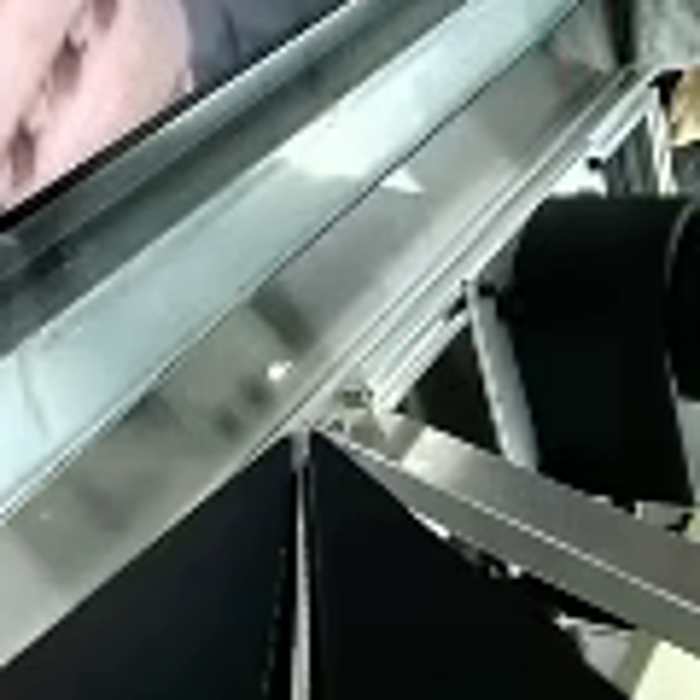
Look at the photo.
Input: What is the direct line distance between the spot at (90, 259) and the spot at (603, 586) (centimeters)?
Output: 18.0cm.
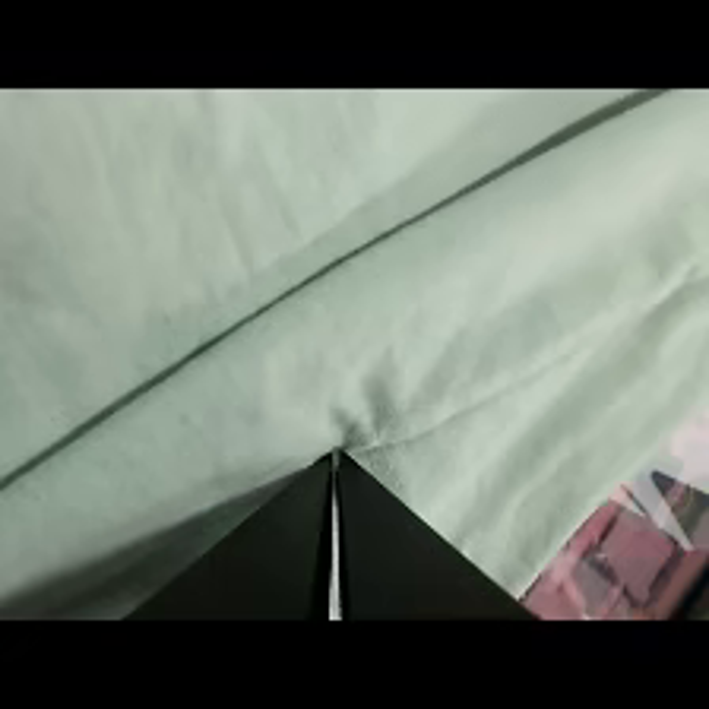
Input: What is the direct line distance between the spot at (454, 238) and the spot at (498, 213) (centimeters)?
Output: 1.4cm.
